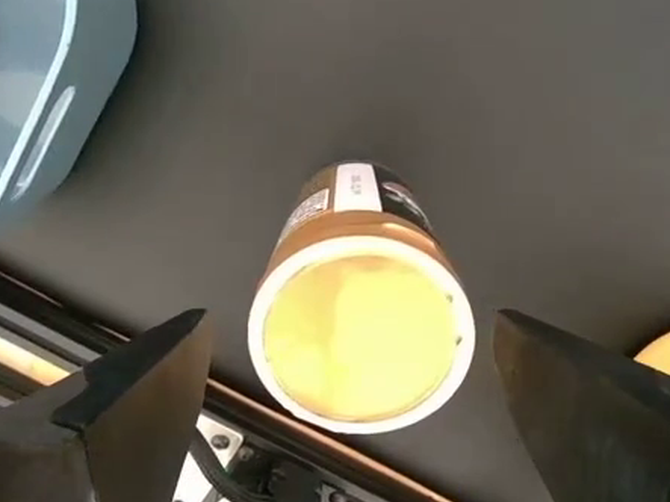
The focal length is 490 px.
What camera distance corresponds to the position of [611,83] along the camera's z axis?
0.21 meters

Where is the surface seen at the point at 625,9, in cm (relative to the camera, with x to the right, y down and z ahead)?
(11.8, -9.8, 20.6)

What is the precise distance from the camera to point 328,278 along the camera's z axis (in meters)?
0.13

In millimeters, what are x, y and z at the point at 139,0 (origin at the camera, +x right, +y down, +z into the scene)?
(-86, -110, 209)

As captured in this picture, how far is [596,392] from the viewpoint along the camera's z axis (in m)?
0.08

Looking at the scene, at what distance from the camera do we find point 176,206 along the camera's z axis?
9.42 inches

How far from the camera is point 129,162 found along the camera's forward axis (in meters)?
0.23

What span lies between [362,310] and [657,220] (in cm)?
17.7

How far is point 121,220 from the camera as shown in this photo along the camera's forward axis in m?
0.24

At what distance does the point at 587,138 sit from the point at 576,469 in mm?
181

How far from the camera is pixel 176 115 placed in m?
0.23

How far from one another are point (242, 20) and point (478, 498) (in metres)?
0.29

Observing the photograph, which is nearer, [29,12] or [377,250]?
[377,250]

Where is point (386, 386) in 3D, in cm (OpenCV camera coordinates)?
(1.4, 3.9, 14.1)

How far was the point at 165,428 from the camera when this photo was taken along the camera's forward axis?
0.08 m

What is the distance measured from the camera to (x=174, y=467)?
87 millimetres

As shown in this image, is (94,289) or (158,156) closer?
(158,156)

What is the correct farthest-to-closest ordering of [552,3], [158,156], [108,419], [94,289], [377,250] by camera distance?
1. [94,289]
2. [158,156]
3. [552,3]
4. [377,250]
5. [108,419]

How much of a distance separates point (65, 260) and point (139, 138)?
0.08 m

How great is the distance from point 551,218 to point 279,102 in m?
0.14

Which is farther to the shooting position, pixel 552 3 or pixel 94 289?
pixel 94 289

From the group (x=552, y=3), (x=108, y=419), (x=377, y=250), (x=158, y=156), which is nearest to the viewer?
(x=108, y=419)

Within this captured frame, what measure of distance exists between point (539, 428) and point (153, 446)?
0.07m
